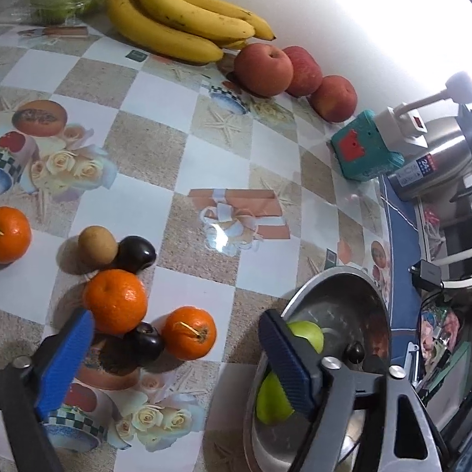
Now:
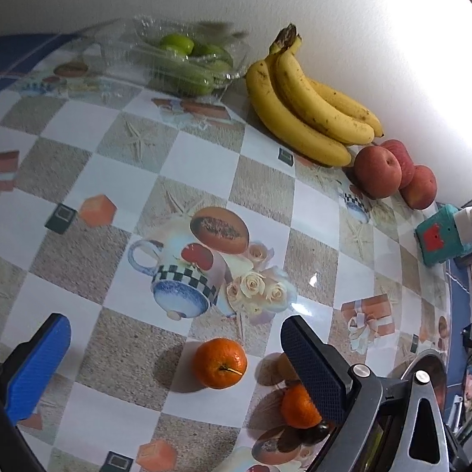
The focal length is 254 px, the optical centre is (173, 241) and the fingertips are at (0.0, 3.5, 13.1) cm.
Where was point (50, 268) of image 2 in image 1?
out of view
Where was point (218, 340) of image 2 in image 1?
[2, 208]
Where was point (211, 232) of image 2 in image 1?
[29, 120]
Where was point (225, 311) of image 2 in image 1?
[28, 188]
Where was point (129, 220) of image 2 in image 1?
out of view
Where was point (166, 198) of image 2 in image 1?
out of view
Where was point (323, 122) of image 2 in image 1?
[177, 18]
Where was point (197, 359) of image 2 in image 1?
out of view
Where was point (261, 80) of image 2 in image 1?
out of view
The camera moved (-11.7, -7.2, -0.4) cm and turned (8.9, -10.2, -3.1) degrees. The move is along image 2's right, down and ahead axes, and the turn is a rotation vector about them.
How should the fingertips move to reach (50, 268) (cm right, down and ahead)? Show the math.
Match in image 1: out of view, so can't triangulate
Estimated depth ~ 18.0 cm
Right of the camera ~ -9.6 cm
Down from the camera ~ 2.1 cm
From the fingertips = (right, down, depth) - fingertips = (-9.6, 2.1, 18.0) - (0.0, 3.5, 13.1) = (-9.6, -1.4, 4.9) cm
Between the fingers? no
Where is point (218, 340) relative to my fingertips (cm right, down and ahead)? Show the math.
Match in image 1: (2, 208)
Lens distortion: too large to triangulate
Estimated depth ~ 15.9 cm
Right of the camera ~ 3.0 cm
Down from the camera ~ 6.6 cm
From the fingertips = (right, down, depth) - fingertips = (3.0, 6.6, 15.9) - (0.0, 3.5, 13.1) = (3.0, 3.1, 2.8) cm
Between the fingers? no
